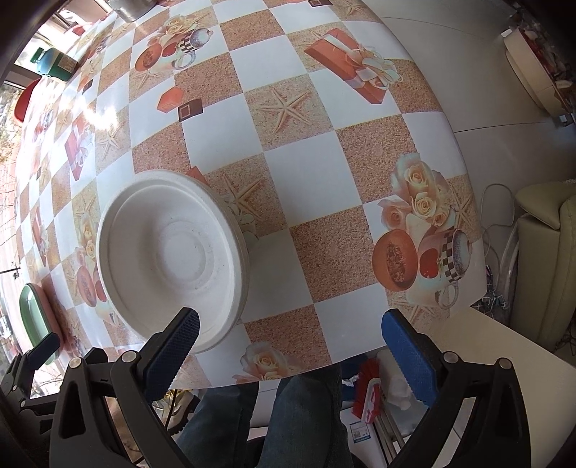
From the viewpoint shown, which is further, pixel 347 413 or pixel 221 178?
pixel 347 413

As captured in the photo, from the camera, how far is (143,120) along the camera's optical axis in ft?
0.839

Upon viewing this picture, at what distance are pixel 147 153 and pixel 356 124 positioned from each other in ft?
0.990

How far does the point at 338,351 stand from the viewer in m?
0.286

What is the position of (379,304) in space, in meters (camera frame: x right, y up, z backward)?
(0.120, -0.079, -0.277)

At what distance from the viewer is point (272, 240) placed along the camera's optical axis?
0.273 m

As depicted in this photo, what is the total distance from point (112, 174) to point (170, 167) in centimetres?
12.6

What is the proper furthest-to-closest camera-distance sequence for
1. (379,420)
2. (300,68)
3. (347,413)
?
(347,413)
(379,420)
(300,68)

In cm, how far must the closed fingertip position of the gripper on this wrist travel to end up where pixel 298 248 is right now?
14.8

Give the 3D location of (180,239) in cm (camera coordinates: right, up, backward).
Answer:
(-14.2, 0.8, -26.1)

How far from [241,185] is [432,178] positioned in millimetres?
255

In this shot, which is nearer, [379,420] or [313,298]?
[313,298]

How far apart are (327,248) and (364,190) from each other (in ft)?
0.284

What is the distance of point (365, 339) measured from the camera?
283 millimetres

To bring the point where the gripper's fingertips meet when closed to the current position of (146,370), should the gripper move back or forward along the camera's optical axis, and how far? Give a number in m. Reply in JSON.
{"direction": "back", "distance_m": 0.067}

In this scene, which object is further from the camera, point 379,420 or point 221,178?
point 379,420

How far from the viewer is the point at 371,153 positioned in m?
0.254

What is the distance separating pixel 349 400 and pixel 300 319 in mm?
1179

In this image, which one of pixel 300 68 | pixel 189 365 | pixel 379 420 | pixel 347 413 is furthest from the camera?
pixel 347 413

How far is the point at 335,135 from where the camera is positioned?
25.5 cm

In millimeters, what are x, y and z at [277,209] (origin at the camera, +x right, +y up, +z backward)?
(-16, 44, -269)

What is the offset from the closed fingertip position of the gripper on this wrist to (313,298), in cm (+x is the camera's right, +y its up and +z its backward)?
(2.9, -3.1, -15.0)

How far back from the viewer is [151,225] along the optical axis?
24.4 cm

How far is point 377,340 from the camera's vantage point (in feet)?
0.927

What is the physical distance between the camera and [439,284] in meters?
0.263

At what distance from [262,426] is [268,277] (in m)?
1.516

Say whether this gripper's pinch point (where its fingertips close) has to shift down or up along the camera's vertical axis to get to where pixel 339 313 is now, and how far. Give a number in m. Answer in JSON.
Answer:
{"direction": "down", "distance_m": 0.053}
